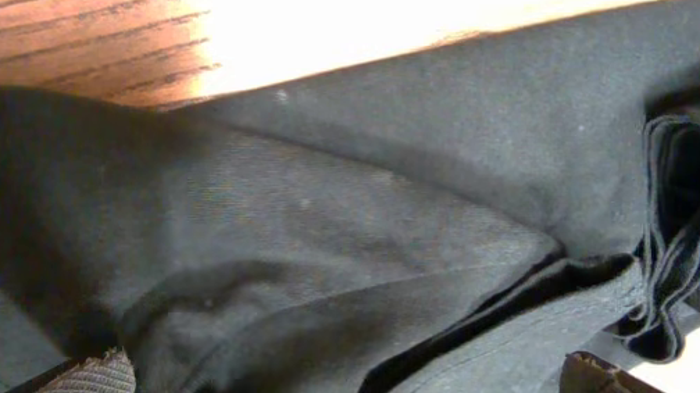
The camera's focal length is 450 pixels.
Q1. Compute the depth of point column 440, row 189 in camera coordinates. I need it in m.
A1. Maybe 0.138 meters.

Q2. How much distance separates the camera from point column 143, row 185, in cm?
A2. Looks like 10.6 centimeters.

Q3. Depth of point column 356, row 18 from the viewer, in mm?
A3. 125 millimeters, roughly.

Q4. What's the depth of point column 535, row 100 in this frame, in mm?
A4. That's 145 millimeters.

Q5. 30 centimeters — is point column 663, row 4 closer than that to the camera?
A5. yep

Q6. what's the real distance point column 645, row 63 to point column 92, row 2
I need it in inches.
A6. approx 6.7 inches

